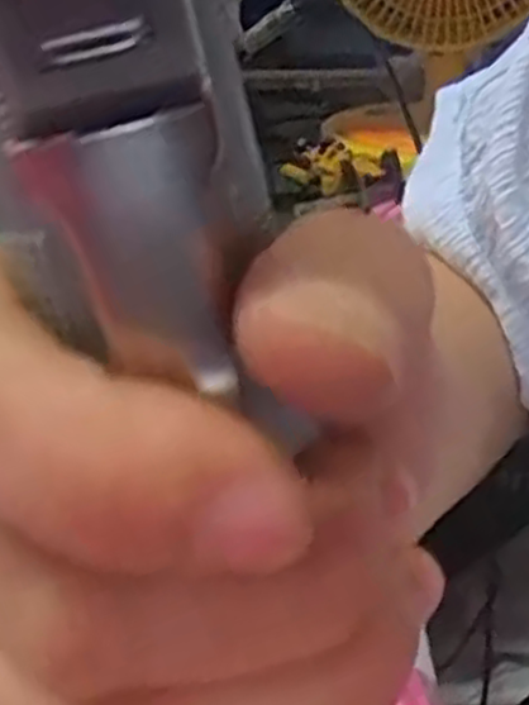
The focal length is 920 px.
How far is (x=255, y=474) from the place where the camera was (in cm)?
8.9

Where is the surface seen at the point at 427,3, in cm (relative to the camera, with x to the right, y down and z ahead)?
(13.7, -29.5, 76.5)

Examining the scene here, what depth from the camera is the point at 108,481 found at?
3.38 inches

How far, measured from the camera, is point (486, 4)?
0.745 metres

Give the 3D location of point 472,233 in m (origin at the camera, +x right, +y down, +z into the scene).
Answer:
(0.073, -0.042, 0.318)

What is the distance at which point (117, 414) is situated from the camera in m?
0.089

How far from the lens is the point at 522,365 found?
31.6 centimetres

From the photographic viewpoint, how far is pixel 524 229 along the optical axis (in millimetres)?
299

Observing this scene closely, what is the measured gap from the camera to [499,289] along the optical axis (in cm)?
31.6

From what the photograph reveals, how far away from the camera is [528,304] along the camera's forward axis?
307 mm

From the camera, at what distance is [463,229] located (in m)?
0.321
